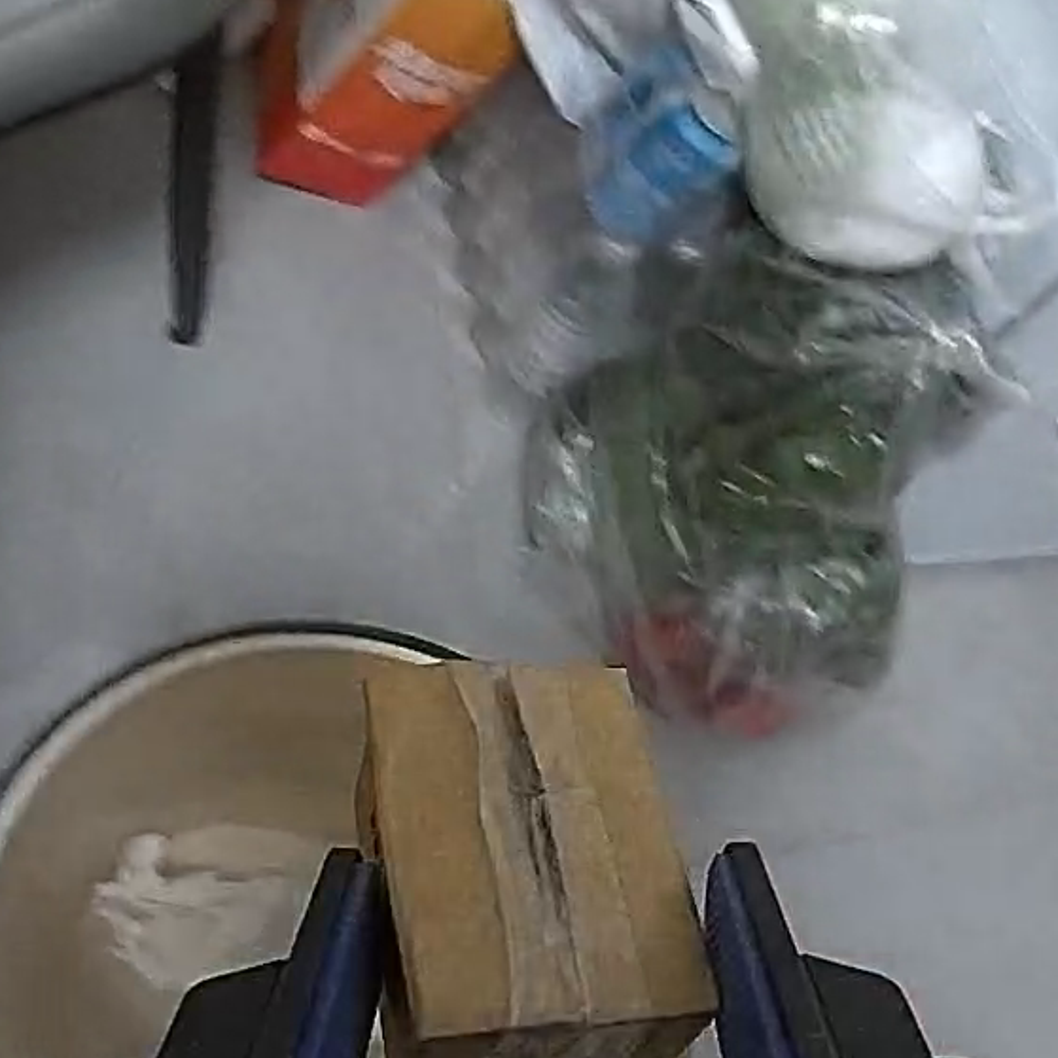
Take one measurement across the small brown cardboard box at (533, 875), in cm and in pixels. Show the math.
Real size ≈ 3.2 cm
Opposite edges: (390, 894), (683, 856)
Size in the image = sqrt((683 - 390)^2 + (894 - 856)^2) = 295 px
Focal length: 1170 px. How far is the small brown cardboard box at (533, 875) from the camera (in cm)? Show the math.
Distance = focal length * real size / size in the image = 1170 * 3.2 / 295 = 12.7 cm
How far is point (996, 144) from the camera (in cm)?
65.3
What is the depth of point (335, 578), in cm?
85.9
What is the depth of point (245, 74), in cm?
97.3
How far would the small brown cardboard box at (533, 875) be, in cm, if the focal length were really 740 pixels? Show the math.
Distance = focal length * real size / size in the image = 740 * 3.2 / 295 = 8.0 cm
